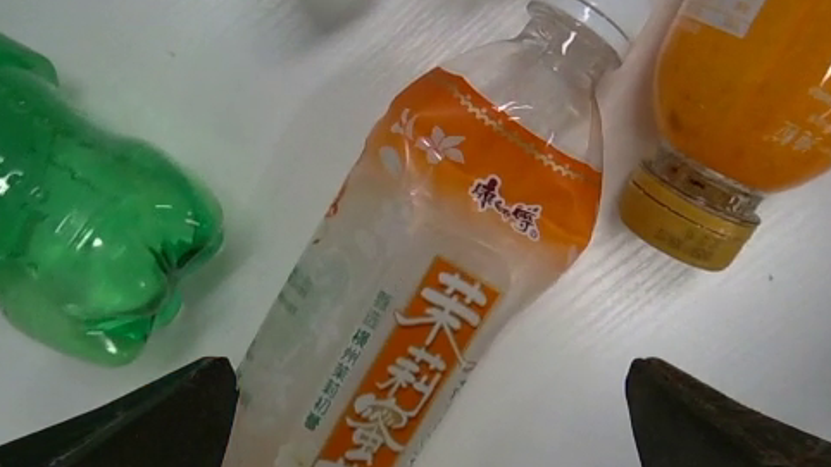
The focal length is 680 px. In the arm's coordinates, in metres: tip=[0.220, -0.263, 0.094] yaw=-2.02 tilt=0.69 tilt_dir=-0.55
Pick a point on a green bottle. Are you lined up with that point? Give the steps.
Green bottle: at (45, 202)
Spot straight below the gripper: (423, 339)
Offset right in the image ≈ -0.093 m
Offset up in the image ≈ 0.036 m
Image right, in the arm's axes = (cos(yaw), sin(yaw)) = (cos(-2.02), sin(-2.02)) = (-0.434, -0.901)
Image up, in the arm's axes = (-sin(yaw), cos(yaw)) = (0.901, -0.434)
Move = offset right × image right + offset up × image up = -0.093 × (-0.434, -0.901) + 0.036 × (0.901, -0.434) = (0.073, 0.068) m
Goal = tip + move = (0.220, -0.263) + (0.073, 0.068) = (0.293, -0.195) m
Distance to move = √(0.073² + 0.068²) = 0.100 m
Lined up (within 0.02 m)? 0.100 ≥ 0.02, so no
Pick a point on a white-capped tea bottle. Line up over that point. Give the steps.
White-capped tea bottle: at (416, 323)
Spot straight below the gripper: (423, 339)
Offset right in the image ≈ -0.002 m
Offset up in the image ≈ 0.005 m
Image right, in the arm's axes = (cos(yaw), sin(yaw)) = (cos(-2.02), sin(-2.02)) = (-0.434, -0.901)
Image up, in the arm's axes = (-sin(yaw), cos(yaw)) = (0.901, -0.434)
Move = offset right × image right + offset up × image up = -0.002 × (-0.434, -0.901) + 0.005 × (0.901, -0.434) = (0.005, 0.000) m
Goal = tip + move = (0.220, -0.263) + (0.005, 0.000) = (0.225, -0.263) m
Distance to move = √(0.005² + 0.000²) = 0.005 m
Lined up before moving (within 0.02 m)? 0.005 < 0.02, so yes
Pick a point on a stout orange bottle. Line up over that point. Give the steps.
Stout orange bottle: at (812, 30)
Spot straight below the gripper: (423, 339)
Offset right in the image ≈ 0.094 m
Offset up in the image ≈ 0.075 m
Image right, in the arm's axes = (cos(yaw), sin(yaw)) = (cos(-2.02), sin(-2.02)) = (-0.434, -0.901)
Image up, in the arm's axes = (-sin(yaw), cos(yaw)) = (0.901, -0.434)
Move = offset right × image right + offset up × image up = 0.094 × (-0.434, -0.901) + 0.075 × (0.901, -0.434) = (0.027, -0.117) m
Goal = tip + move = (0.220, -0.263) + (0.027, -0.117) = (0.247, -0.380) m
Distance to move = √(0.027² + (-0.117)²) = 0.120 m
Lined up before moving (within 0.02 m)? 0.120 ≥ 0.02, so no
